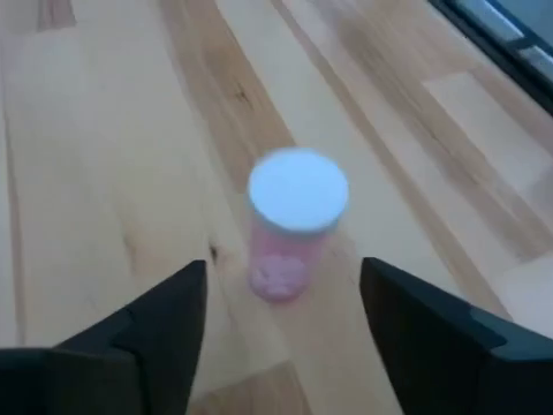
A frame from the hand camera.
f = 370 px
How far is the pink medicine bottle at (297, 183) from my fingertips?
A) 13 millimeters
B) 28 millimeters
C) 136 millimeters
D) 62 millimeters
B)
